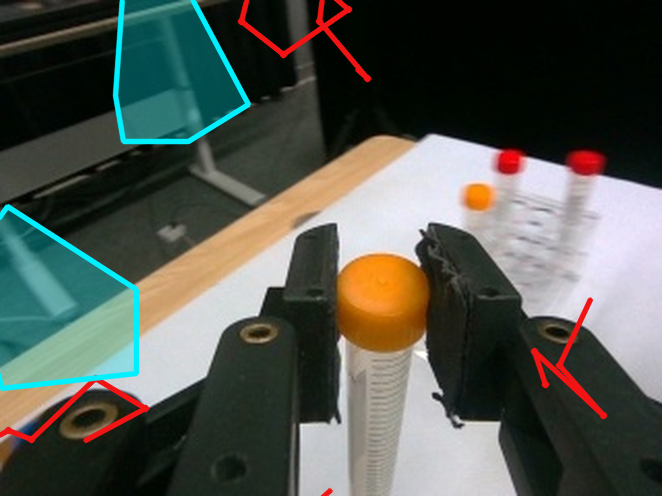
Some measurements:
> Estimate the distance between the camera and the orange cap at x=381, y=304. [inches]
3.4 inches
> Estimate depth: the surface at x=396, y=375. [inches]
3.8 inches
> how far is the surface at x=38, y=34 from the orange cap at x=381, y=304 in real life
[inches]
52.6 inches
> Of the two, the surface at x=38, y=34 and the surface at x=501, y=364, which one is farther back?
the surface at x=38, y=34
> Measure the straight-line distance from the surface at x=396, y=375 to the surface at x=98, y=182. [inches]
86.2 inches
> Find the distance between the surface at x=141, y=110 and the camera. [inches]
64.1 inches
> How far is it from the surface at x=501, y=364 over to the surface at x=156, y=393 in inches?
13.2 inches
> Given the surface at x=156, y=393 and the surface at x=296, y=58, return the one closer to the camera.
the surface at x=156, y=393
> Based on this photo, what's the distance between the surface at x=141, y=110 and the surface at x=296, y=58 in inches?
50.7 inches
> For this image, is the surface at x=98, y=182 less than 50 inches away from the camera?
no
